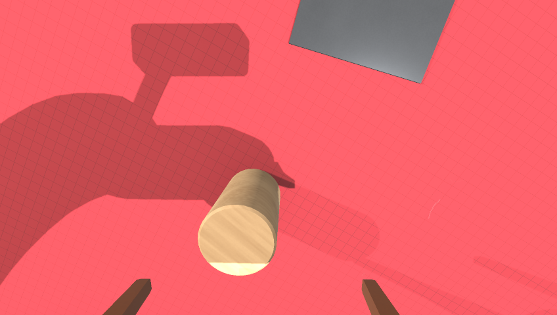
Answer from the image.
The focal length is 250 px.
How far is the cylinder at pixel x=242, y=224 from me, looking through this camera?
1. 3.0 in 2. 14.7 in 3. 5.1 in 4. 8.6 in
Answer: 3
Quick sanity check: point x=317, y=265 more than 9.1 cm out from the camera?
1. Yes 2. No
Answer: 1
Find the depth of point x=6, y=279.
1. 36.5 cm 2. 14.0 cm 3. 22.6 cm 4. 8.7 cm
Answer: 3
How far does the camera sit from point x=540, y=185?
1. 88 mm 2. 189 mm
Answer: 2
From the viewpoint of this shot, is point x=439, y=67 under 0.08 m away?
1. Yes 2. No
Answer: 2
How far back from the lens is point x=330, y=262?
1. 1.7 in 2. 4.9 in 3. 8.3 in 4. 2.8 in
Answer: 3
